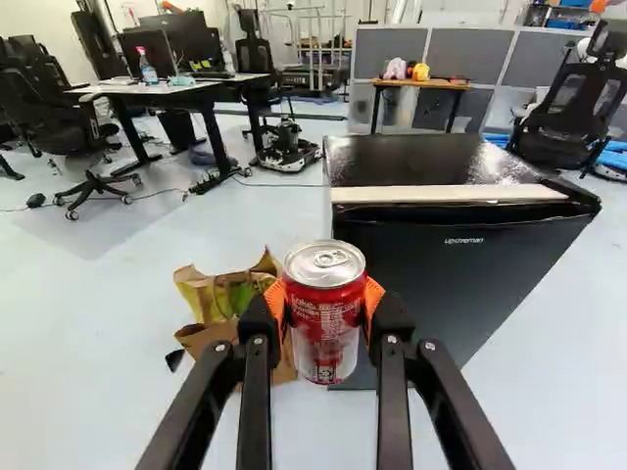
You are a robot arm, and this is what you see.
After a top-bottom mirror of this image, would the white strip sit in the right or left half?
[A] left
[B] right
B

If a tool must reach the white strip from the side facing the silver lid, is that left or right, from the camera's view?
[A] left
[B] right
A

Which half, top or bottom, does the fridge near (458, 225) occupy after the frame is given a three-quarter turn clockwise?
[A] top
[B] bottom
A

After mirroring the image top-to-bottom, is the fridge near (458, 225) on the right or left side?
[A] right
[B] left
A

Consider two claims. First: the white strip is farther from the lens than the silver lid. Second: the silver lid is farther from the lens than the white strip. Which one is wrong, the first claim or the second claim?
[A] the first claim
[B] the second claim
B

